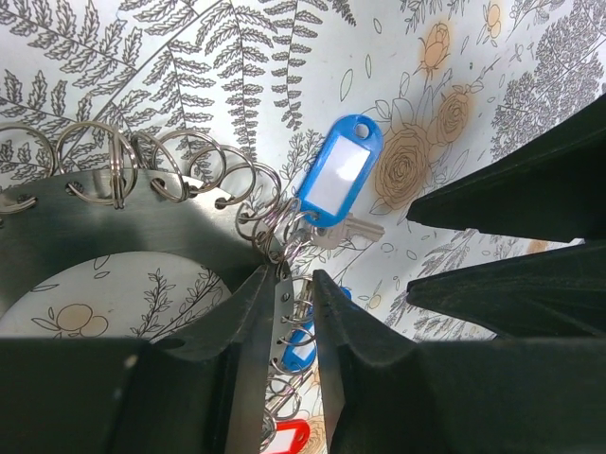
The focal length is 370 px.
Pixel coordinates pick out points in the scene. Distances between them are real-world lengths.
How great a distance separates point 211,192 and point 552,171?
0.405ft

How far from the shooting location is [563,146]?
0.128 m

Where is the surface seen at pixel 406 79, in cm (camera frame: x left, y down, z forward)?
(-5.0, -6.7, 16.6)

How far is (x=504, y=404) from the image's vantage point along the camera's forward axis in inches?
1.18

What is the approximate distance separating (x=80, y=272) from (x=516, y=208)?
6.45 inches

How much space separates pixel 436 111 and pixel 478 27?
4.5 centimetres

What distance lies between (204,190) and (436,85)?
125 mm

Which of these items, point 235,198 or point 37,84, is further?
point 235,198

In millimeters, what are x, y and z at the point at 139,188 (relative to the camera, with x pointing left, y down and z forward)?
(49, -13, 116)

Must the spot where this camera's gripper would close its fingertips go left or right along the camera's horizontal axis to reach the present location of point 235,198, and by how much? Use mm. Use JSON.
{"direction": "left", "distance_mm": 21}

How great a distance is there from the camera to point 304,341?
0.182 metres

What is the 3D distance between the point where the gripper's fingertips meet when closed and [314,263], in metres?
0.026

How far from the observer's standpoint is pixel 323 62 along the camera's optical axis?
138 mm

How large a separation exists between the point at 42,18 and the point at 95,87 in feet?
0.059

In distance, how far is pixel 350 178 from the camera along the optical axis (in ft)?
0.524

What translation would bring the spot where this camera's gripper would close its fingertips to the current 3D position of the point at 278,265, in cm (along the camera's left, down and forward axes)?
(0.6, -0.3, 0.9)

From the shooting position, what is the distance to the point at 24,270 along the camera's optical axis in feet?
0.345

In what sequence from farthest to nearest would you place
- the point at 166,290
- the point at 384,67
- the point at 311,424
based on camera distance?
the point at 311,424, the point at 384,67, the point at 166,290

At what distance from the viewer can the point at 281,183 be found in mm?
146

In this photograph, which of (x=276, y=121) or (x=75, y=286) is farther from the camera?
(x=276, y=121)

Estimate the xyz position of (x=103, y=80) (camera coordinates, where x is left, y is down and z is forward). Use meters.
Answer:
(0.053, -0.041, 0.101)

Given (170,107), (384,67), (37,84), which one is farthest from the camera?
(384,67)

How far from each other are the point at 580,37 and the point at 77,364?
1.074 feet

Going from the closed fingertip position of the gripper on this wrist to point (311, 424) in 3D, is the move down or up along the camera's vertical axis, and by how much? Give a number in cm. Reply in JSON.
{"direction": "down", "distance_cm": 9.6}

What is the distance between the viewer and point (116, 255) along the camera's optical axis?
11.9 centimetres

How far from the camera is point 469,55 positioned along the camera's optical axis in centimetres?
18.5

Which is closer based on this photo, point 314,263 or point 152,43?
point 152,43
